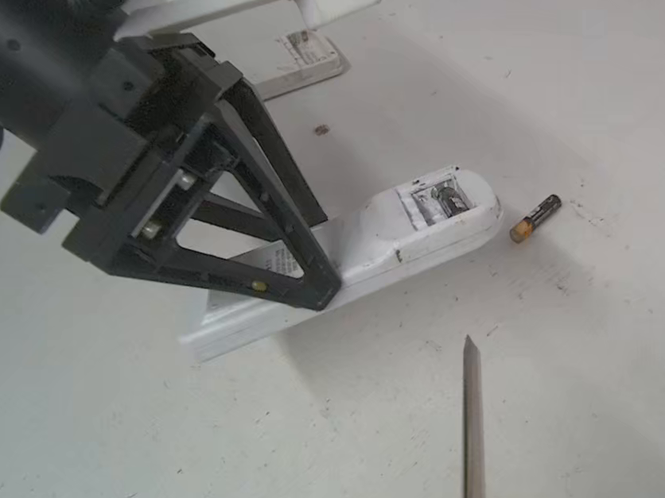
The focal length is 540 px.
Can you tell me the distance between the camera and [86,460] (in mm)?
292

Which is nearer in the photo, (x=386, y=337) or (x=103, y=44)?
(x=103, y=44)

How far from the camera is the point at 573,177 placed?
0.353m

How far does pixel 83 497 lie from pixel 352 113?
0.951 feet

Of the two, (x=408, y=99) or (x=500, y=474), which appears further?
(x=408, y=99)

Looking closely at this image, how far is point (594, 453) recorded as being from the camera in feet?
0.789

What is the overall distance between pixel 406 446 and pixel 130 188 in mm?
165

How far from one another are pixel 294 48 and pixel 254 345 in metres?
0.268

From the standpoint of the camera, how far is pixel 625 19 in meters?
0.469

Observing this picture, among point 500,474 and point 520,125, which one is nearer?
point 500,474

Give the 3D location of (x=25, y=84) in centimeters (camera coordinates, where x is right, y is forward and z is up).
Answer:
(-9.5, 20.1, 5.0)

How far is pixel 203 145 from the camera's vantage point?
0.639ft

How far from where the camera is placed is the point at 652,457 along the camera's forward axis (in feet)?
0.765

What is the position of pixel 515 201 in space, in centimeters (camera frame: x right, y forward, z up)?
(12.9, 34.8, 3.1)

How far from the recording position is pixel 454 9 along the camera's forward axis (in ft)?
1.674

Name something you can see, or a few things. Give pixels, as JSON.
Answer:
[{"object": "clear-handled screwdriver", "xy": [472, 432]}]

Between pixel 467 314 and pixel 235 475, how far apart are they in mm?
144

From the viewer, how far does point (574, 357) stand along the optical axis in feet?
0.892
